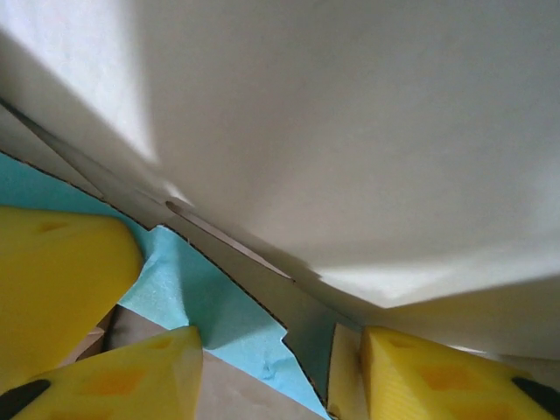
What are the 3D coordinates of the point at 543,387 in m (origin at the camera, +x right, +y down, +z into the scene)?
(0.048, 0.031, 0.062)

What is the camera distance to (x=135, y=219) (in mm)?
74

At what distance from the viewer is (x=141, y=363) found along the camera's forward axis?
7.1cm

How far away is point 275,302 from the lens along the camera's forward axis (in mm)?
82

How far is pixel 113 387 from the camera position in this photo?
2.47 inches

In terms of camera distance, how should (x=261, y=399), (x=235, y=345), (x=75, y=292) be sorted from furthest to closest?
(x=261, y=399)
(x=235, y=345)
(x=75, y=292)

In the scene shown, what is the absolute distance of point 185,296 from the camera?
0.264 ft

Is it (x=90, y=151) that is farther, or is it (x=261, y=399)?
(x=261, y=399)

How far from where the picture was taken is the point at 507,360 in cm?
8.5

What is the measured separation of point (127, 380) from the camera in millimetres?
66

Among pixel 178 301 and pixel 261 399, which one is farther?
pixel 261 399

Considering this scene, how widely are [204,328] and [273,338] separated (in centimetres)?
1.8

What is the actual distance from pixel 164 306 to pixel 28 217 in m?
0.035

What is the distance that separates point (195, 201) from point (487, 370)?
7.2 cm

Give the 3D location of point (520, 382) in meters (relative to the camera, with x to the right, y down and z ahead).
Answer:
(0.044, 0.031, 0.063)

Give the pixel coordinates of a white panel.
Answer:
(350,132)

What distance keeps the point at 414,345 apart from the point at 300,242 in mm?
35

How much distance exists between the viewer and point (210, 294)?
0.079 m
